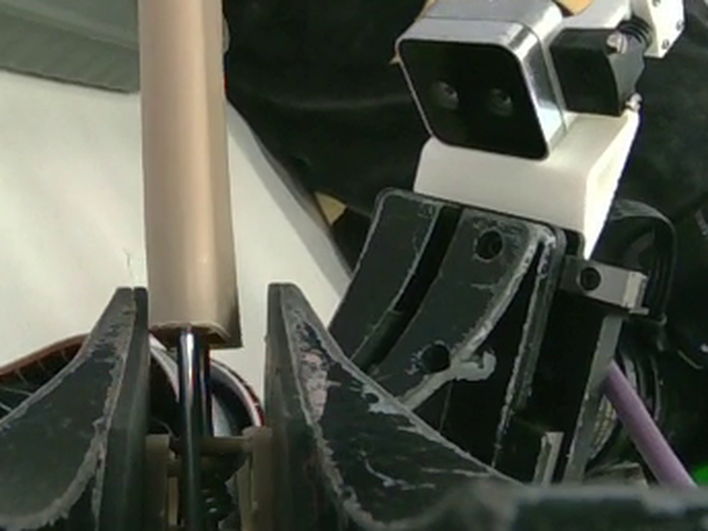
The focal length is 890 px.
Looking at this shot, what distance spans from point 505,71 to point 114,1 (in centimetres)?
42.9

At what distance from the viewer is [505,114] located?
0.829 ft

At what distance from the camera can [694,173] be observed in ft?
1.901

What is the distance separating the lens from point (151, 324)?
121 millimetres

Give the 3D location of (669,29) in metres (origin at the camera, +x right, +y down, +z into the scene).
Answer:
(0.089, -0.068, 0.264)

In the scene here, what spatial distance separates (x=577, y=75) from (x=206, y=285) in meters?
0.154

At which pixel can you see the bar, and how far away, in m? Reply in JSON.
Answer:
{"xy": [184, 66], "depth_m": 0.130}

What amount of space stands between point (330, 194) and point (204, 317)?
53.0 centimetres

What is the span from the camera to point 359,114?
2.002ft

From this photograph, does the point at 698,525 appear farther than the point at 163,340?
No

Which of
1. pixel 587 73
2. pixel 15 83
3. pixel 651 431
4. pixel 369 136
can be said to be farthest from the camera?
pixel 369 136

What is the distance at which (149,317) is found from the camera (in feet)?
0.408

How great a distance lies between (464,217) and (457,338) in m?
0.036

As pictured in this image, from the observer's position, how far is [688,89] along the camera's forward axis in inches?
23.01

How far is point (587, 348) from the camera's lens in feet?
0.811

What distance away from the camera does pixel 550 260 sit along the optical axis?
23.8 centimetres

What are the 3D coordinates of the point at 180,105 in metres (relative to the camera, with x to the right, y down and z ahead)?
(-0.026, -0.024, 0.129)

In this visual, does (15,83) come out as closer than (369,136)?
Yes
